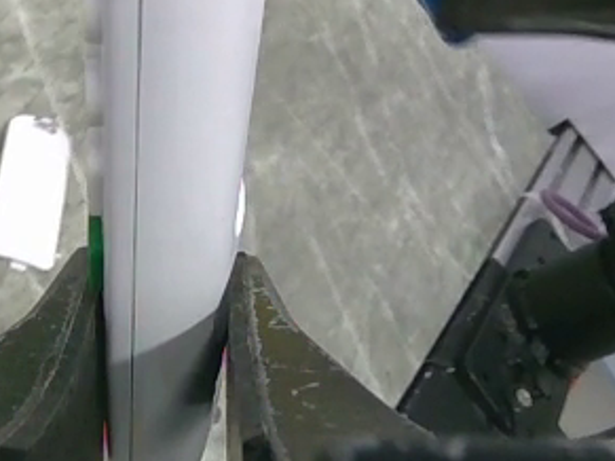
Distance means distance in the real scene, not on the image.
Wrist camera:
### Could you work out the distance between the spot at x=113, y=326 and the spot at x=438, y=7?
approx 10.2 cm

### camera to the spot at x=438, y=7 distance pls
Close to 17.4 cm.

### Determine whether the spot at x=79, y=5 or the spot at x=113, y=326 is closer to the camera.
Looks like the spot at x=113, y=326.

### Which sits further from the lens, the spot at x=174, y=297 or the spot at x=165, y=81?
The more distant is the spot at x=174, y=297.

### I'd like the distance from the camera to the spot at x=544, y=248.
Roughly 57.6 cm from the viewpoint.

